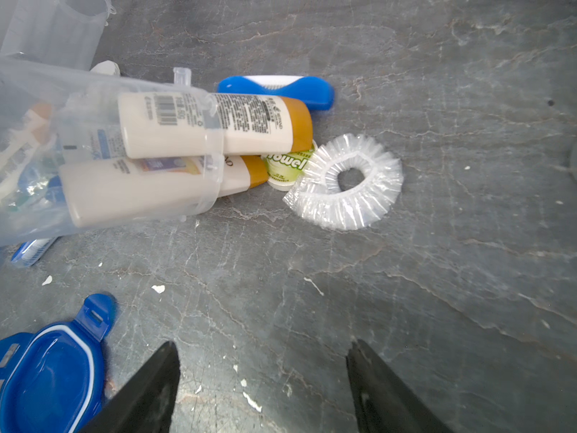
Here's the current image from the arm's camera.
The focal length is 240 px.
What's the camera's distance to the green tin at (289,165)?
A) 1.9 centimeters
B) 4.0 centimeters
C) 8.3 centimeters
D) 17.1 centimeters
D)
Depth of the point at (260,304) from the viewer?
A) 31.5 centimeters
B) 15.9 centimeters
B)
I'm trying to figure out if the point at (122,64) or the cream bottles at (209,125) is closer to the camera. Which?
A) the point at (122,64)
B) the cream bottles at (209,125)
B)
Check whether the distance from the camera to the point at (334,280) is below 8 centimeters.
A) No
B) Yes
A)
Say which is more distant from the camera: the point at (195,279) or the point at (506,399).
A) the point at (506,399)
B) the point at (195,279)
B)
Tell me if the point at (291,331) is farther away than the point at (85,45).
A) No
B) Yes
A)
